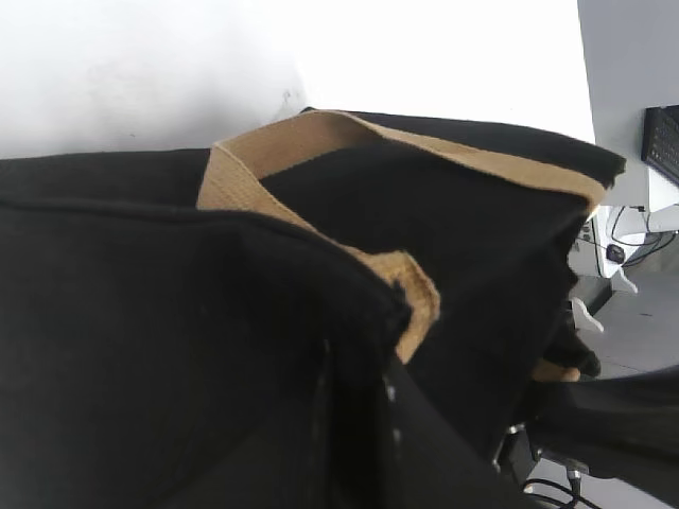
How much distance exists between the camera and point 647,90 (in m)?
0.90

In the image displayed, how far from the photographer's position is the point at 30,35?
24.6cm

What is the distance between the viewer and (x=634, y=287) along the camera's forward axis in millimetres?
1521

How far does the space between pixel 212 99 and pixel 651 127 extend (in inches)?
37.26

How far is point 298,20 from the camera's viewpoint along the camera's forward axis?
0.33 m

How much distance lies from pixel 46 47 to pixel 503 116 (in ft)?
1.20

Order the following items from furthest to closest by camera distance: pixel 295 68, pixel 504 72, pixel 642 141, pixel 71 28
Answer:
pixel 642 141 > pixel 504 72 > pixel 295 68 > pixel 71 28

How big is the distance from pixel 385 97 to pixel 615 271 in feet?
4.58

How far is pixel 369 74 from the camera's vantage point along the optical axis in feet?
1.23

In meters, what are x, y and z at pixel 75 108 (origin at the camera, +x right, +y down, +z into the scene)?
(-0.132, -0.065, 0.261)

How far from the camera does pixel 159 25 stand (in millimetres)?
282

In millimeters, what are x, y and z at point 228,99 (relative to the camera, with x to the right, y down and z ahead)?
(-67, -83, 309)

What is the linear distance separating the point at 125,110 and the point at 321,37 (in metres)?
0.14

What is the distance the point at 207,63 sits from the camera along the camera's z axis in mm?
300

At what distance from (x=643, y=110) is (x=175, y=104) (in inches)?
36.76

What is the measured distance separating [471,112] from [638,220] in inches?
51.66

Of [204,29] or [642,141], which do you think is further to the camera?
[642,141]

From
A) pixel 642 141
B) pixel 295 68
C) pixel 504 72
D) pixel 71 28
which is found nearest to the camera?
pixel 71 28

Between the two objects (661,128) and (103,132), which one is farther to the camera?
(661,128)

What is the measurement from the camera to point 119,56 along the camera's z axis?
27.1 centimetres

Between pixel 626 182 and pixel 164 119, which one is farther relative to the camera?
pixel 626 182

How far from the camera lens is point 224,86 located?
0.31 m

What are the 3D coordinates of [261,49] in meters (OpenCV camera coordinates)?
(-0.049, -0.116, 0.320)
